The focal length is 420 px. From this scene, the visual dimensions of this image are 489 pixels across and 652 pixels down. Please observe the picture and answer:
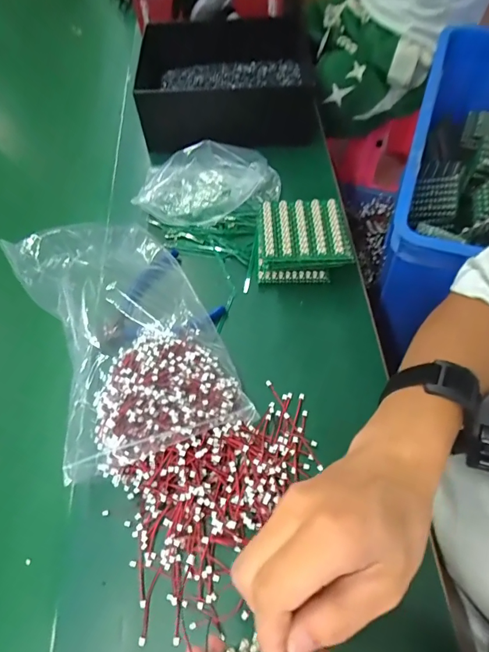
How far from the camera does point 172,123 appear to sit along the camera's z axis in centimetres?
56.8

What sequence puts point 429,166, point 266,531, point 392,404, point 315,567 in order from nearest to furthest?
point 315,567
point 266,531
point 392,404
point 429,166

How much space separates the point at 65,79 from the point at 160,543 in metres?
1.181

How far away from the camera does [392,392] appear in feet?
0.941

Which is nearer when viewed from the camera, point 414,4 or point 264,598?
point 264,598

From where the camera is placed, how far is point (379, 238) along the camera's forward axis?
0.976 m

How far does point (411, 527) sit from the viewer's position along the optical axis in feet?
0.679

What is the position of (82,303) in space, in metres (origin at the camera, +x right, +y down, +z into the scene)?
(-0.142, -0.020, 0.367)

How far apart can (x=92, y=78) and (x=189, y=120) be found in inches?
27.09

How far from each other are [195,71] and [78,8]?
61.7 centimetres

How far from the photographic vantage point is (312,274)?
1.523ft

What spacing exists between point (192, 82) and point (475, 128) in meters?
0.603

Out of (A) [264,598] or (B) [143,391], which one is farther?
(B) [143,391]

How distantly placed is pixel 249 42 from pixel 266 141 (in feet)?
0.615

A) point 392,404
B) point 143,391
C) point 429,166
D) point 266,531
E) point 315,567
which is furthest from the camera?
point 429,166

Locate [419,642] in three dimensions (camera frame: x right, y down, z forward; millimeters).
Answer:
(138, 250, 329)

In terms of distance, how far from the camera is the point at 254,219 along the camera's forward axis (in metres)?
0.511

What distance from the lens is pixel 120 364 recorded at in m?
0.375

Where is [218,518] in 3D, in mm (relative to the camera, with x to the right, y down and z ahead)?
(-21, 157, 340)

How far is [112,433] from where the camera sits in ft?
1.109

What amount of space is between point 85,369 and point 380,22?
1.201 m

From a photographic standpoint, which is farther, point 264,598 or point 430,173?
point 430,173

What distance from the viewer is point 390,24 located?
3.500 feet
